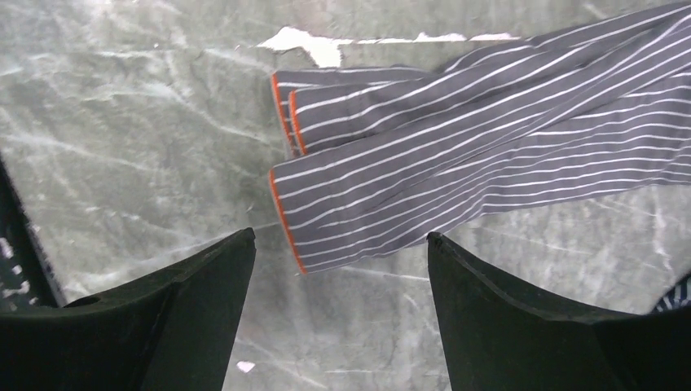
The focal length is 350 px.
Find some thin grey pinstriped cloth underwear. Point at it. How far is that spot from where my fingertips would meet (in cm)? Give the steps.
Where the fingertips would meet: at (338, 238), depth ≈ 14.9 cm
Thin grey pinstriped cloth underwear: at (545, 122), depth ≈ 15.1 cm
Forward = object depth - fingertip depth = 15.1 - 14.9 = 0.2 cm
Right of the fingertips ≈ 8.9 cm
Down from the fingertips ≈ -4.9 cm
Straight-line distance = sqrt(forward^2 + right^2 + down^2) = sqrt(0.2^2 + 8.9^2 + (-4.9)^2) = 10.2 cm
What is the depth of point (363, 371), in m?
0.228
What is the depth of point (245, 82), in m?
0.143
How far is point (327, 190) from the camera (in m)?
0.133
